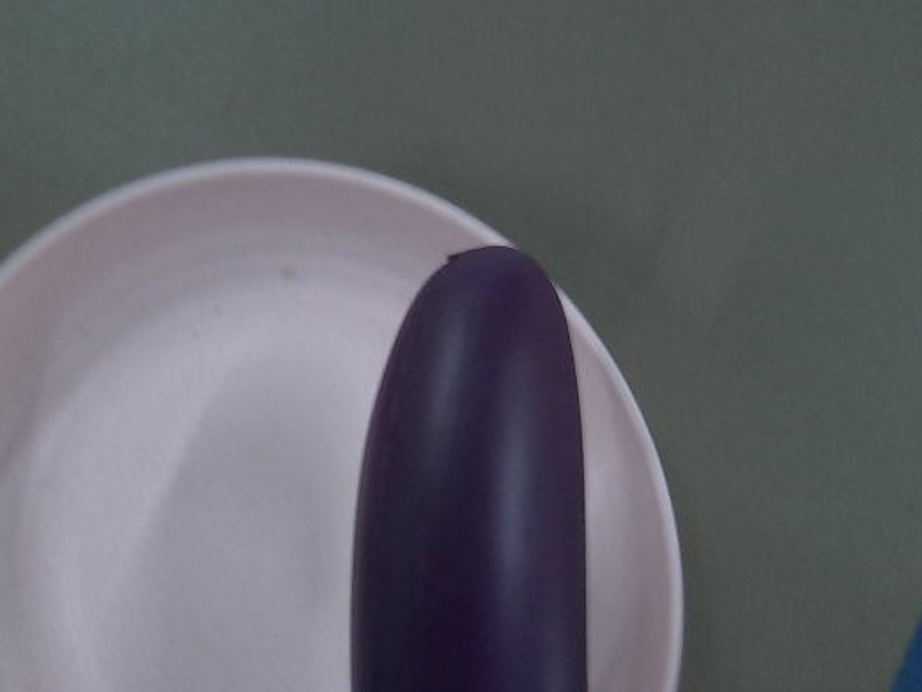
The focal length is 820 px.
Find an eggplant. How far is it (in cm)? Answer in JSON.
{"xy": [468, 553], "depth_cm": 12.7}
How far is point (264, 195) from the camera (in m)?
0.216
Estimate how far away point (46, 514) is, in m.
0.226
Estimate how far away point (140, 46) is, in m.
0.244
